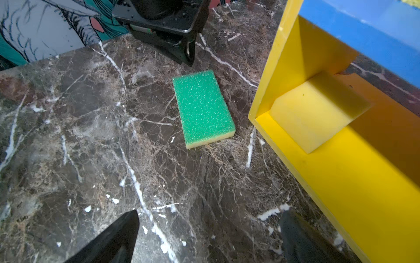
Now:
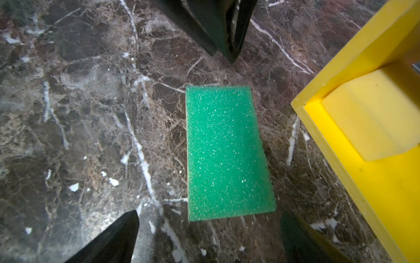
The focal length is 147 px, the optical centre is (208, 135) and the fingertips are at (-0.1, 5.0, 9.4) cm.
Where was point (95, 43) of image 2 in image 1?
[95, 99]
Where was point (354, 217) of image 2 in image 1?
[304, 200]
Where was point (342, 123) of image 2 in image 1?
[285, 127]
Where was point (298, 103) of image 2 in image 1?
[251, 117]
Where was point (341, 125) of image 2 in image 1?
[285, 128]
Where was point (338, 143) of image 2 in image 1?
[284, 142]
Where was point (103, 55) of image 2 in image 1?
[102, 107]
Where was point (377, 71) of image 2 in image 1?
[305, 82]
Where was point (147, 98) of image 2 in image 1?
[136, 134]
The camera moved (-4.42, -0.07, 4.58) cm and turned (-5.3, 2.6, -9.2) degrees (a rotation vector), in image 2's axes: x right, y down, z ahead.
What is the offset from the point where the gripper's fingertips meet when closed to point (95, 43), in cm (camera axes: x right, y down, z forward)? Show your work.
Match in image 1: (95, 99)
Lens distortion: small, but non-square pixels can throw off triangulation
Depth ≈ 18.4 cm
Right of the camera ≈ -14.1 cm
Down from the camera ≈ -10.8 cm
From the fingertips = (right, down, depth) - fingertips = (-14.1, -10.8, 18.4) - (-0.1, 5.0, 9.4) = (-14.0, -15.8, 9.0) cm
Between the fingers? no
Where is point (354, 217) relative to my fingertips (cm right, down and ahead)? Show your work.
Match in image 1: (304, 200)
Lens distortion: small
With the camera's turn undone = (304, 200) rotated by (5.3, -2.6, 9.2) degrees = (282, 196)
Shift in x = 282 - 354 = -72 px
Pixels from centre = 282 - 208 = 74 px
Depth = (focal length * move right - pixels from centre * move ahead) / shift = (147 * (-4.42) - 74 * 4.58) / (-72) = (-649.74 - 338.92) / (-72) = -988.66 / (-72) = 13.7 cm
Right of the camera ≈ 13.7 cm
Down from the camera ≈ 7.1 cm
From the fingertips = (right, down, depth) - fingertips = (13.7, 7.1, 13.7) - (-0.1, 5.0, 9.4) = (13.8, 2.1, 4.3) cm
Between the fingers? no
